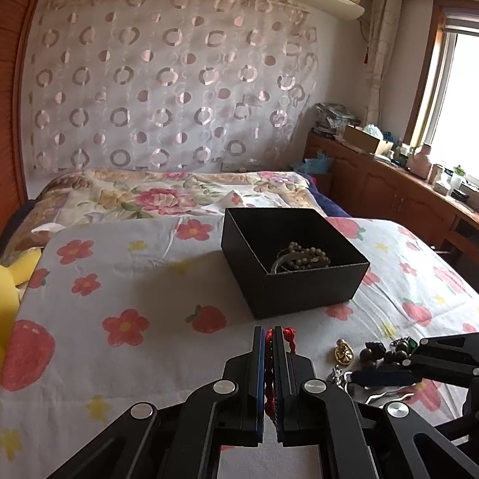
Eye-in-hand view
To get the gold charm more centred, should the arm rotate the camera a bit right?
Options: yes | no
yes
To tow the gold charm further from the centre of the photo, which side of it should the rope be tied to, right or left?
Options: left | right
right
